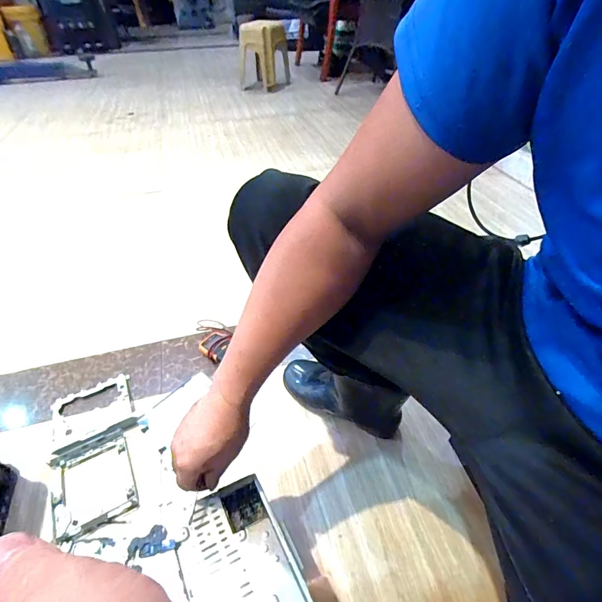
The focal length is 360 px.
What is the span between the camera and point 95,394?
0.751 metres

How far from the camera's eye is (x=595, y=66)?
0.553ft

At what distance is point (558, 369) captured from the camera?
0.288 m

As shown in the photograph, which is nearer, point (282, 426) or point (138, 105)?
point (282, 426)

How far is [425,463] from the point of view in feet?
2.082

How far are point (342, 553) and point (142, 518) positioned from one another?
1.072ft

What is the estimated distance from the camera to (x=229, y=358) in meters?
0.379

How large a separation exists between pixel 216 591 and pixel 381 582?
28.3 centimetres

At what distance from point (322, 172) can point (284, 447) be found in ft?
4.149

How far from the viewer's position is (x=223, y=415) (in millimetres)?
376

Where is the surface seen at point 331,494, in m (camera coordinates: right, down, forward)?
(0.052, 0.326, 0.607)

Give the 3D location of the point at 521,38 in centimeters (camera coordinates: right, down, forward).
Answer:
(11.1, -13.2, 18.1)

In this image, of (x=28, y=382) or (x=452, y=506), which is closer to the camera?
(x=452, y=506)

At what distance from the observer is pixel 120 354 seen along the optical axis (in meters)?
0.831

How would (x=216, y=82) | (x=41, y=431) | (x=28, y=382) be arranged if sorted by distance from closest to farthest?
(x=41, y=431)
(x=28, y=382)
(x=216, y=82)

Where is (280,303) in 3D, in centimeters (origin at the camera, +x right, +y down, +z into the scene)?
(-2.0, 0.2, 35.3)

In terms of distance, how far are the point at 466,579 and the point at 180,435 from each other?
18.61 inches

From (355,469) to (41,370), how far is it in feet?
2.315

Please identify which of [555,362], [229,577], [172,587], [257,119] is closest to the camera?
[555,362]

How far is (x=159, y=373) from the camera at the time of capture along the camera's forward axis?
794 millimetres

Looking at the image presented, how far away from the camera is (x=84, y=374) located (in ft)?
2.601

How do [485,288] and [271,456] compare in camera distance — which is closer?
[485,288]

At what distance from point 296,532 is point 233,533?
0.207 m
